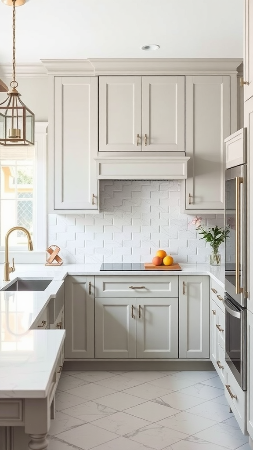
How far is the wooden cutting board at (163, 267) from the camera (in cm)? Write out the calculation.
Opposite edges: (144, 266), (180, 266)
Physical span: about 32.8 cm
Span in the image = 180 - 144 = 36 px
Focal length: about 460 px
Distance from the camera = focal length * physical span / span in the image = 460 * 32.8 / 36 = 419.1 cm
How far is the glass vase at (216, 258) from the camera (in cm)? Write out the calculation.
Opposite edges: (215, 252), (215, 266)
Physical span: about 12.4 cm
Span in the image = 266 - 252 = 14 px
Distance from the camera = focal length * physical span / span in the image = 460 * 12.4 / 14 = 407.4 cm
